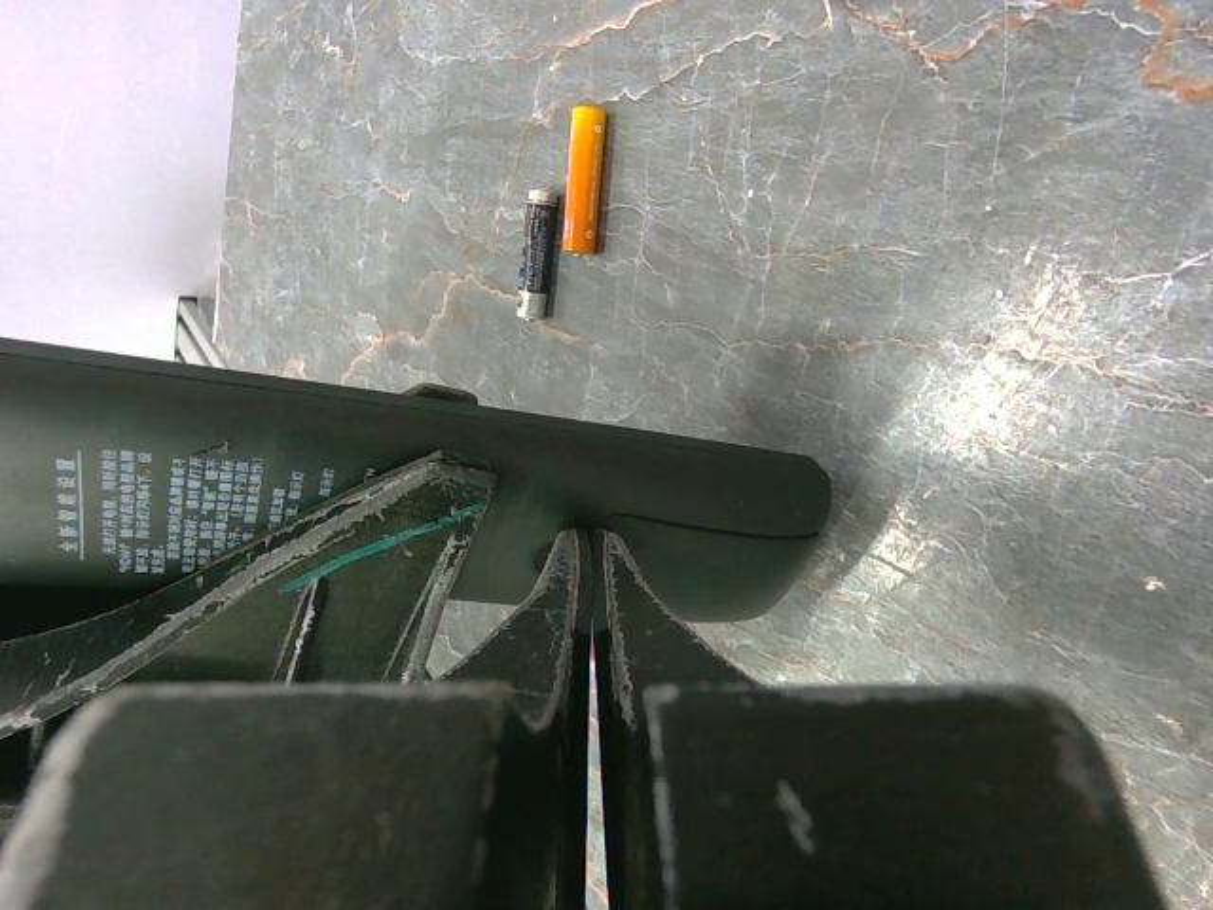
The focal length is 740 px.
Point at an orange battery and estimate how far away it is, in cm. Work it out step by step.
Pixel: (588, 133)
Edge pixels: (579, 253), (589, 108)
Size in pixels = √((589 − 579)² + (253 − 108)²) = 145 px
Real size ≈ 4.2 cm
Depth = focal length × real size / size in pixels = 740 × 4.2 / 145 = 21.4 cm
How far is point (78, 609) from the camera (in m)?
0.117
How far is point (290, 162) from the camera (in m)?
0.400
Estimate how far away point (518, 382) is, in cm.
27.1
